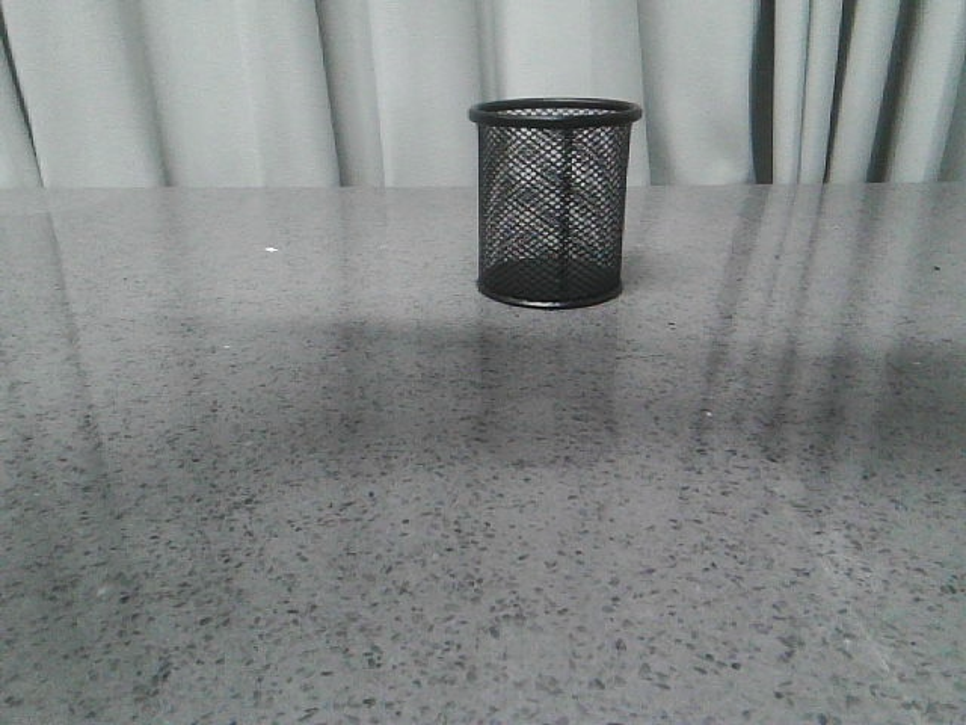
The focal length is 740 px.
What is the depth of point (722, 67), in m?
0.664
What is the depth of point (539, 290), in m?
0.379
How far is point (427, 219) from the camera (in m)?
0.686
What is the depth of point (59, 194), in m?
0.668
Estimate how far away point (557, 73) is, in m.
0.637
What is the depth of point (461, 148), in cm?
66.2
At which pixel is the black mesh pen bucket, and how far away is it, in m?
(559, 246), 0.370 m
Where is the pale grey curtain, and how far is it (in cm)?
(94, 92), 63.7 cm
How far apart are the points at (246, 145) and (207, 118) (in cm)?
4.2
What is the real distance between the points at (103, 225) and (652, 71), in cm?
52.6
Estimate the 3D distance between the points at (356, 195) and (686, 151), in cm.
31.6
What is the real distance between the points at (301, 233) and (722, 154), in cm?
40.0
